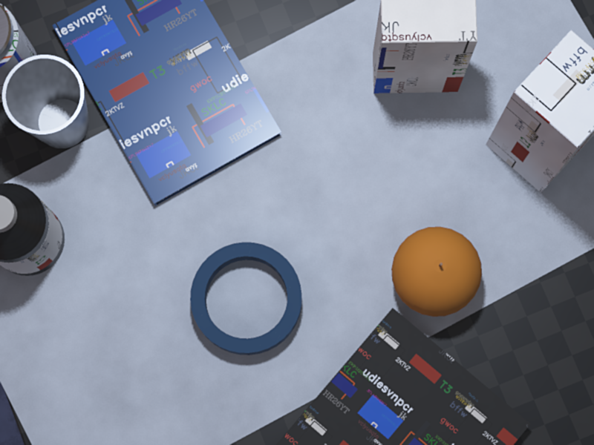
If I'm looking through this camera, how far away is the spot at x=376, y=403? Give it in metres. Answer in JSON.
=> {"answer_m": 1.34}
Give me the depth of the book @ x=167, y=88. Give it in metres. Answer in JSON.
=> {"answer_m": 1.40}
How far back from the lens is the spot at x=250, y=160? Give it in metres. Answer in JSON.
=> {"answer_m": 1.40}
